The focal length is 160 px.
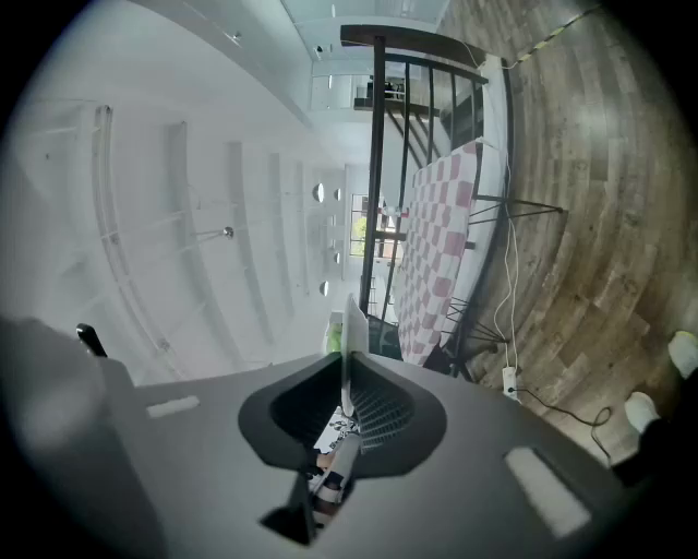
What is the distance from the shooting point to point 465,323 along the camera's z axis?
1305 millimetres

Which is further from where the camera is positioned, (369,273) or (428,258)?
(369,273)

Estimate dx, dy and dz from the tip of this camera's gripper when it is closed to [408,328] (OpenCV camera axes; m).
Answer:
(0.359, 0.262, 0.846)

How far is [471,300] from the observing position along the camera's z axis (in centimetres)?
124.8

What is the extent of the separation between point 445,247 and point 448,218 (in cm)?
10.6

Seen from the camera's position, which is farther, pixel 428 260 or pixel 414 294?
pixel 414 294

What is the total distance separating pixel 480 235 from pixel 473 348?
0.965 meters

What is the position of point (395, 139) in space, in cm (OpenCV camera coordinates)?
(68.9, -209.8, 207.3)

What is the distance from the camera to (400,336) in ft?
3.563

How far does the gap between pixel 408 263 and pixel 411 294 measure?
22.3 cm

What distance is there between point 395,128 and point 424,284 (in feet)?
8.719

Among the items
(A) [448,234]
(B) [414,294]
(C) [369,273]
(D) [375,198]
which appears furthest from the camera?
(C) [369,273]

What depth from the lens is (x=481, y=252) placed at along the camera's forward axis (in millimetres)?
1157

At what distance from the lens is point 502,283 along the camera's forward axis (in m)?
1.004

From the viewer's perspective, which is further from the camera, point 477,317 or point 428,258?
point 477,317

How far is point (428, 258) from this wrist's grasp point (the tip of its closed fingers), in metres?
0.753

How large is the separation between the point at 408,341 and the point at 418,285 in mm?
335

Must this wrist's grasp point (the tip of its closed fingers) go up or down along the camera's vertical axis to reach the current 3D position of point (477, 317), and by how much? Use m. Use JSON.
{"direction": "down", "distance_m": 0.312}

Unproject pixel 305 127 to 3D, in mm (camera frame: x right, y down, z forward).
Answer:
(-872, -2923, 2551)

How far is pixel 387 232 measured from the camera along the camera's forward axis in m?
1.253

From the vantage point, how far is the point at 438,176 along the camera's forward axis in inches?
24.08

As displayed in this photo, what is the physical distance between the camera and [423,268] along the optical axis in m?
0.793

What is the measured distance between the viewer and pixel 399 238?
126.1cm

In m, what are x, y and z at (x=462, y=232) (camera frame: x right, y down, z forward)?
(0.397, -0.155, 0.510)

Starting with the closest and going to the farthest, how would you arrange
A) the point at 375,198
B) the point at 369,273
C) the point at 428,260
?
the point at 428,260 < the point at 375,198 < the point at 369,273

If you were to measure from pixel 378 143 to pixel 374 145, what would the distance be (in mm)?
34
